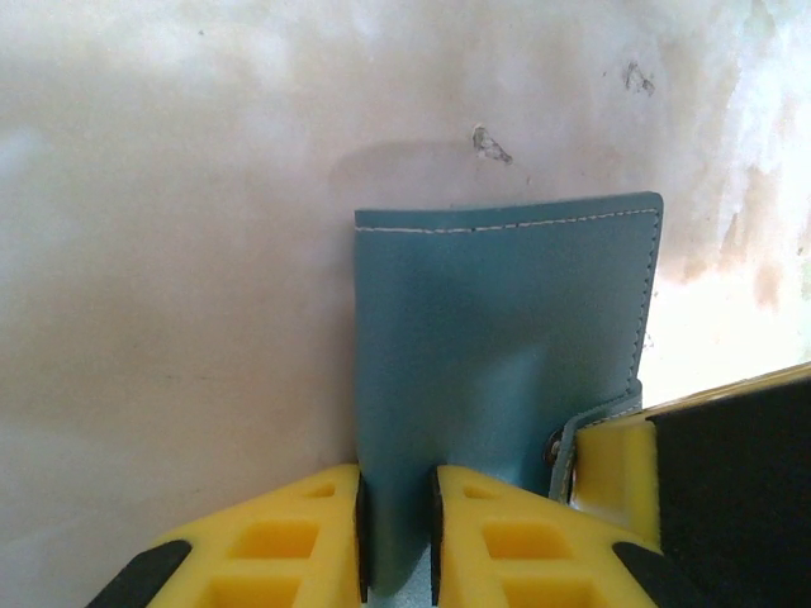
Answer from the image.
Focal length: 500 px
### Distance and direction, both horizontal and vertical, from the gripper's aim to the teal-blue leather-like folding card holder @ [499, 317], in cm? Leave out the unit. Count right and down as positive.
(1.7, -3.2)

### How far does the teal-blue leather-like folding card holder lie from the point of view of this shot, in cm? Leave out the unit.
8.7

